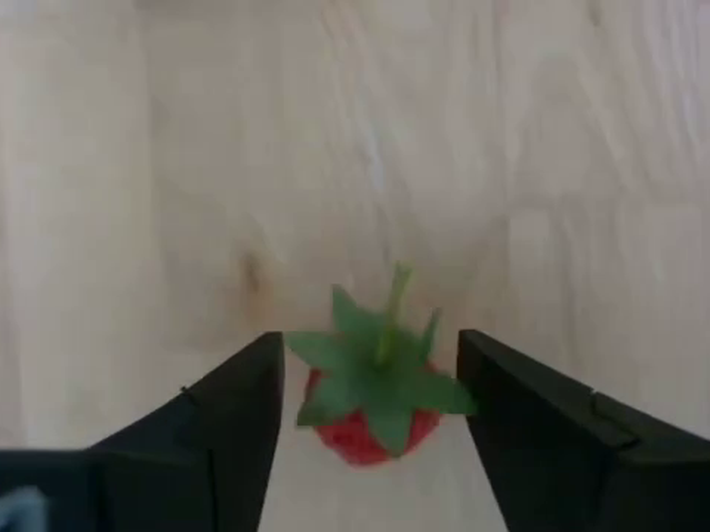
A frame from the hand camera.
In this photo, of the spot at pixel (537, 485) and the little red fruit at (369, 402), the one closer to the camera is the spot at pixel (537, 485).
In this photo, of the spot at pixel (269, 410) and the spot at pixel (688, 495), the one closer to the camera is the spot at pixel (688, 495).
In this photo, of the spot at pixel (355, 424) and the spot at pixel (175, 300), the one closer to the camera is the spot at pixel (355, 424).
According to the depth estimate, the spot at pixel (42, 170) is fourteen centimetres from the camera.
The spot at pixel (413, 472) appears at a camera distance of thirteen centimetres.
